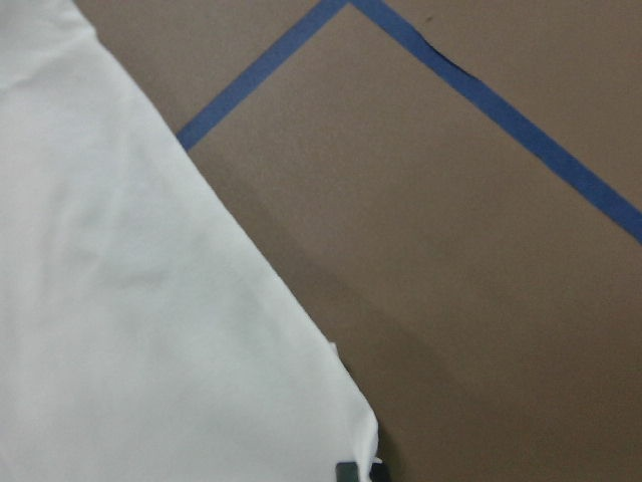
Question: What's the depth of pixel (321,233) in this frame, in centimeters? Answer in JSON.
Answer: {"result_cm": 18.7}

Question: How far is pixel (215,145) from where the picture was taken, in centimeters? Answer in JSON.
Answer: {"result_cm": 20.1}

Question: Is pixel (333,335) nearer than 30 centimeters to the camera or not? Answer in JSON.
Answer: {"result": true}

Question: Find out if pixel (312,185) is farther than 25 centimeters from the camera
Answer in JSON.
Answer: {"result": false}

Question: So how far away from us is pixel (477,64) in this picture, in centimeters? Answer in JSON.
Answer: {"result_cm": 19.5}

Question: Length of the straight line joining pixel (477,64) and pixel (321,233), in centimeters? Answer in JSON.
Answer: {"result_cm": 9.7}

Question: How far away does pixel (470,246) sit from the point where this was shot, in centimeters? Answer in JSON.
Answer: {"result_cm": 18.0}

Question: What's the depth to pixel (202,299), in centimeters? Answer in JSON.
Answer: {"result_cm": 18.1}

